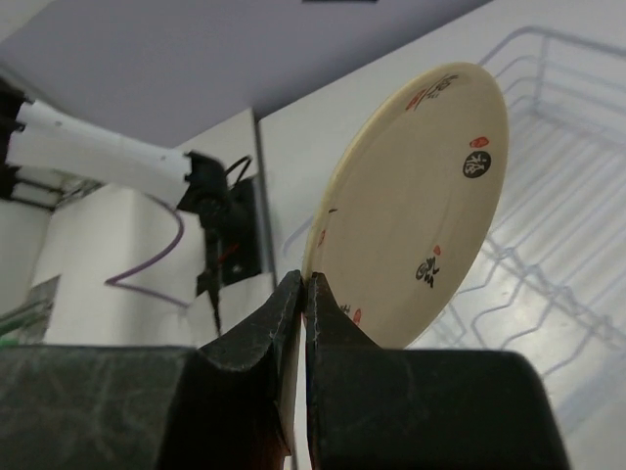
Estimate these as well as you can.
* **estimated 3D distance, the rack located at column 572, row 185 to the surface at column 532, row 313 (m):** 0.165
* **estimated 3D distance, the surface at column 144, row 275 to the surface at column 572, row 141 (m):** 0.706
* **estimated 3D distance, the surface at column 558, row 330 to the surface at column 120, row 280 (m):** 0.708
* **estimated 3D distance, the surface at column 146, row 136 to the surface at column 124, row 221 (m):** 0.185
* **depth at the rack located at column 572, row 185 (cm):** 44.6
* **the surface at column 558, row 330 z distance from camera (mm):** 384
